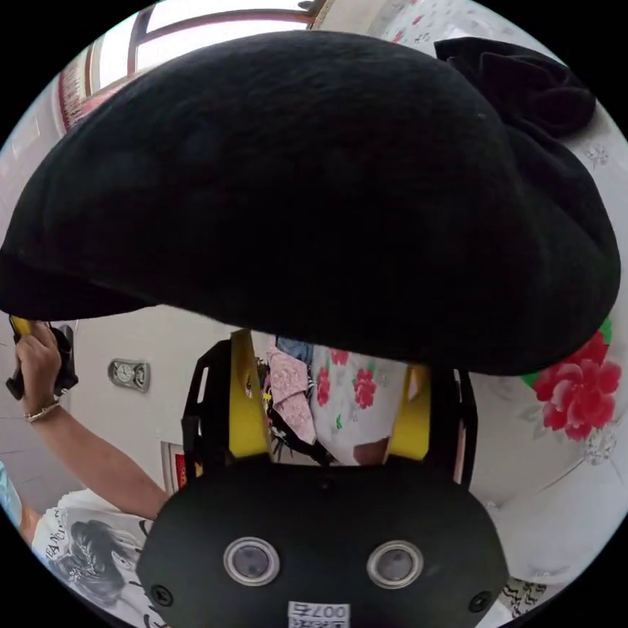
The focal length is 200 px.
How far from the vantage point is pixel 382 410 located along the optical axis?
31.6 cm

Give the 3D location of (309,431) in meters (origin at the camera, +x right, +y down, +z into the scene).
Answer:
(-0.017, 0.405, 0.628)

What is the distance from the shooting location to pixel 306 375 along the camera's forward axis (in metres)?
0.790

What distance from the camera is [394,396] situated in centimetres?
29.5

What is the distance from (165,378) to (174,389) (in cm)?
15.9

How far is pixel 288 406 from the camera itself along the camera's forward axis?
73.3 cm

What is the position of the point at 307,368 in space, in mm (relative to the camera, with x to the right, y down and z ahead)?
(-29, 232, 842)

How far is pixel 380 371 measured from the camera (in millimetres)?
343

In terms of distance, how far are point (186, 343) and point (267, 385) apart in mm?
1509

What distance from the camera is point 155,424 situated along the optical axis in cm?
154.7

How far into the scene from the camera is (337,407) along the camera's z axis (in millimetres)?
504

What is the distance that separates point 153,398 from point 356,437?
2298 millimetres

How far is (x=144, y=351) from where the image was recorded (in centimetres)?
176.3

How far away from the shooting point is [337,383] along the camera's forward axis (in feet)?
1.764

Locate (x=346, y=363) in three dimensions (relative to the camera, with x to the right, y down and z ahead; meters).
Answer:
(0.084, 0.127, 0.506)

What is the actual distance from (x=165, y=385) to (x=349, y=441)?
2.184 m

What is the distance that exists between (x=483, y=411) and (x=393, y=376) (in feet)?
0.532

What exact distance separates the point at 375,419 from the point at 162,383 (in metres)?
2.296
